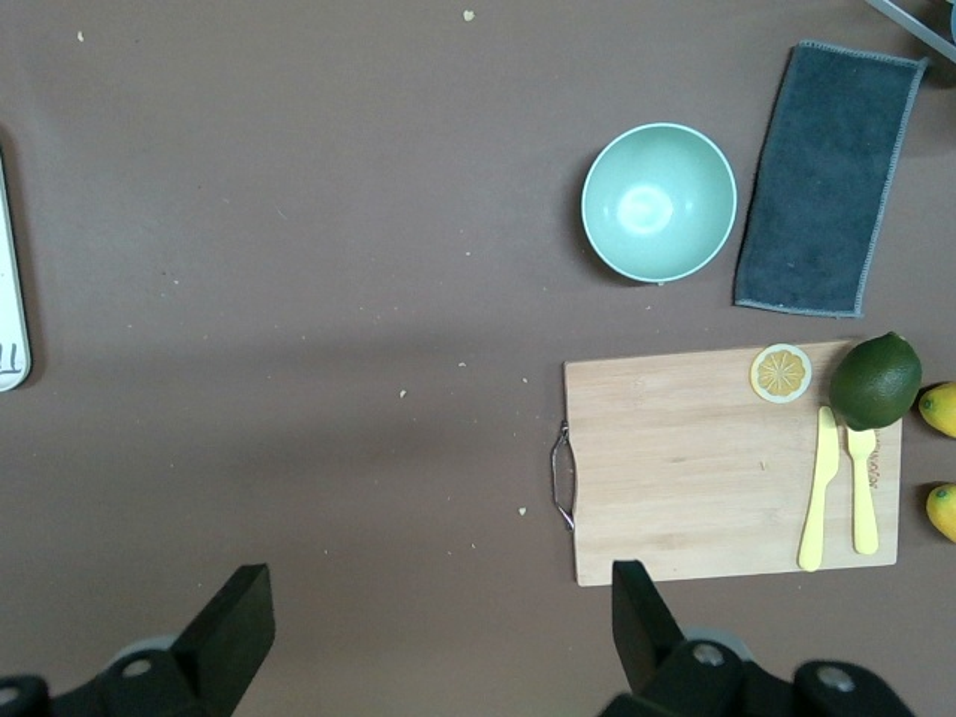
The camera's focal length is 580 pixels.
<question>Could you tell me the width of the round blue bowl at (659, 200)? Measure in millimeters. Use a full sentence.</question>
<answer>The round blue bowl at (659, 200) measures 132 mm across.</answer>
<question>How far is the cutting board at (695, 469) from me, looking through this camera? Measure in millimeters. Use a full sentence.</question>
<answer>From where the picture was taken, the cutting board at (695, 469) is about 575 mm away.</answer>
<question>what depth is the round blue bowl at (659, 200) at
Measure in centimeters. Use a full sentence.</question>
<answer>The distance from the camera to the round blue bowl at (659, 200) is 53.3 cm.</answer>
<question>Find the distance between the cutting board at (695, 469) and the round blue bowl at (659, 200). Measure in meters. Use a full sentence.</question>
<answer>The estimated distance from the round blue bowl at (659, 200) to the cutting board at (695, 469) is 0.265 m.</answer>
